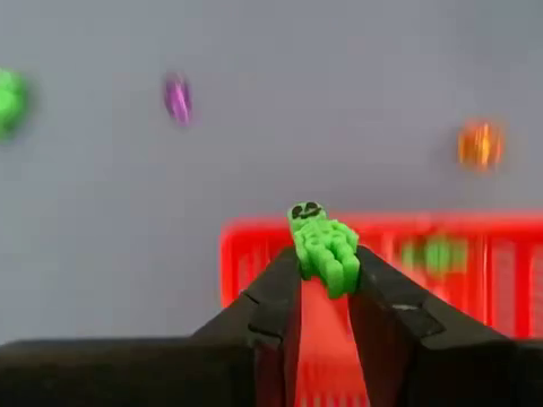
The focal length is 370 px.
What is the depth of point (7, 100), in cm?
19.1
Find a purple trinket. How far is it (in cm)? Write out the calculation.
Pixel: (175, 84)
Endpoints: (177, 75), (177, 121)
Apparent span = 121 - 75 = 46 px
Real span ≈ 2.5 cm
Depth = focal length · real span / apparent span = 370 · 2.5 / 46 = 20.1 cm
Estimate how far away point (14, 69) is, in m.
0.200
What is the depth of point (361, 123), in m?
0.206
